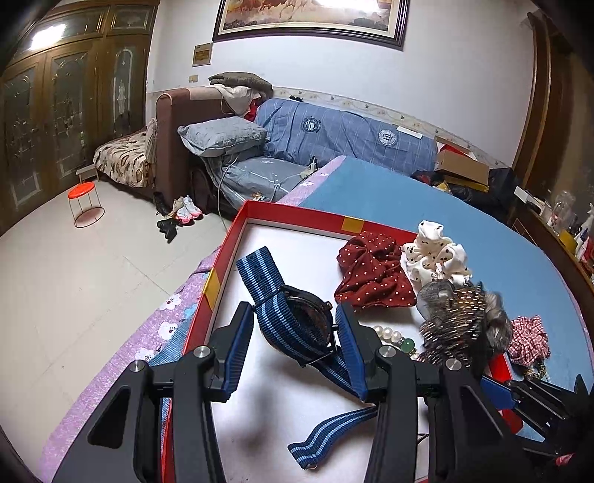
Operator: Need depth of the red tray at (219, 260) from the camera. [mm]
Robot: ~167 mm
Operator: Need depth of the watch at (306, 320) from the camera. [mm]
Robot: ~114 mm
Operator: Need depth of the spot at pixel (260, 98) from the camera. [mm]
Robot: ~1706 mm
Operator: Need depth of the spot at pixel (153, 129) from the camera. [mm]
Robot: ~1240 mm
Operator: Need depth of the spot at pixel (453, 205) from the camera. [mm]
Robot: ~506 mm
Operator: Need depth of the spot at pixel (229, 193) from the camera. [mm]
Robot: ~1402 mm
